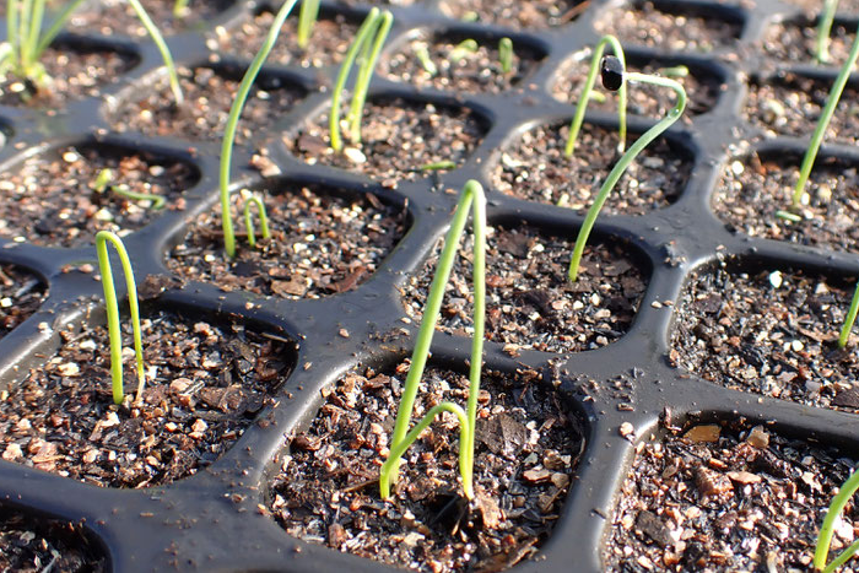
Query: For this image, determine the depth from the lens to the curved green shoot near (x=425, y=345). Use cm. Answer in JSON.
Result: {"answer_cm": 14.7}
